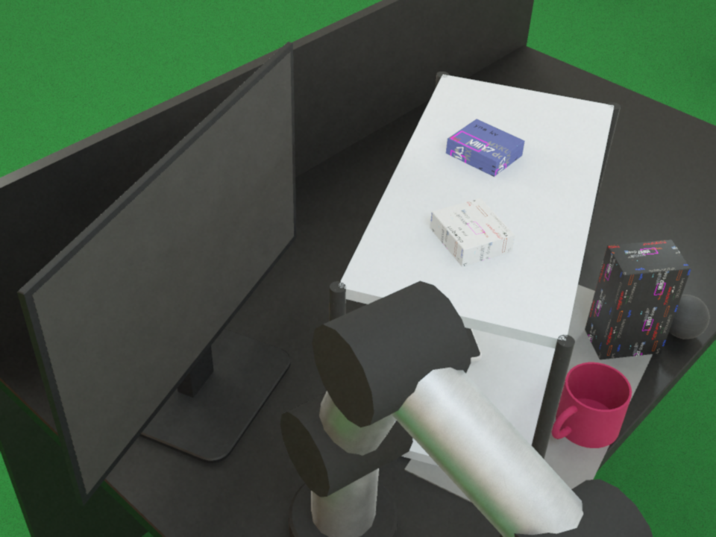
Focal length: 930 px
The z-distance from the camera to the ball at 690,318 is 137 centimeters.
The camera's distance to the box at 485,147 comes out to 125 centimeters.
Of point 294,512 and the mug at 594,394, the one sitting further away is the mug at 594,394.
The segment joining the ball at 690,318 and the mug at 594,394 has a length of 20 centimeters.
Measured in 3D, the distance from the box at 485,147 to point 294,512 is 53 centimeters.
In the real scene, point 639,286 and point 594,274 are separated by 24 centimeters, point to point.
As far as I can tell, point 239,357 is 135 centimeters from the camera.
